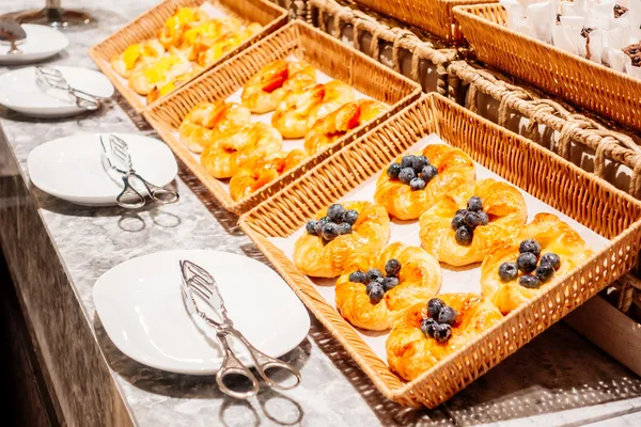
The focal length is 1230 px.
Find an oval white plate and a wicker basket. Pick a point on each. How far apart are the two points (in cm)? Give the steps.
Oval white plate: at (170, 325), depth: about 117.7 cm
Wicker basket: at (251, 65), depth: about 171.4 cm
Difference across the image: about 31.5 cm
Depth difference = 171.4 - 117.7 = 53.7 cm
Distance = sqrt(difference across the image^2 + depth difference^2) = sqrt(31.5^2 + 53.7^2) = 62.3 cm
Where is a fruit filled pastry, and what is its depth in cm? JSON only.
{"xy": [437, 331], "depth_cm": 110.4}
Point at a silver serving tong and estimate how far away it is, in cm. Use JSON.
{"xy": [227, 331], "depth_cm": 111.7}
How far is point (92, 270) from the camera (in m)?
1.324
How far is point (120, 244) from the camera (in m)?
1.377
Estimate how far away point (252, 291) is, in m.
1.216
